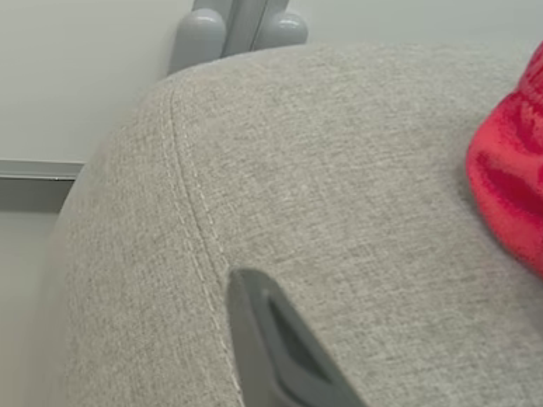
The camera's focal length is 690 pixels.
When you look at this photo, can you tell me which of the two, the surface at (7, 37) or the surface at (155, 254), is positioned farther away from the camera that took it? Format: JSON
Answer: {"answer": "surface at (7, 37)"}
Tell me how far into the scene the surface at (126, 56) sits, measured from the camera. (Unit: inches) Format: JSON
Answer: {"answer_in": 22.1}
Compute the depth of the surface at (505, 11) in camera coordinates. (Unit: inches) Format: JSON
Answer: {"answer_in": 25.5}
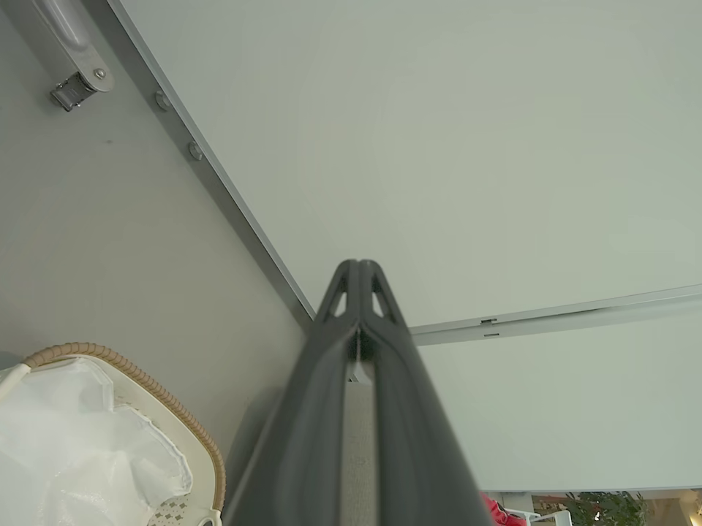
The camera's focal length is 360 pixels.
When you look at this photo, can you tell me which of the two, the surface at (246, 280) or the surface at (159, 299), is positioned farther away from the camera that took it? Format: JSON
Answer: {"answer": "surface at (246, 280)"}
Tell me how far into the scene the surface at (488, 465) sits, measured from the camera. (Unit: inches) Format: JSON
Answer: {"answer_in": 47.5}
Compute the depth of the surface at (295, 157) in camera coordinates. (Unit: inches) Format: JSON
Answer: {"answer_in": 24.6}
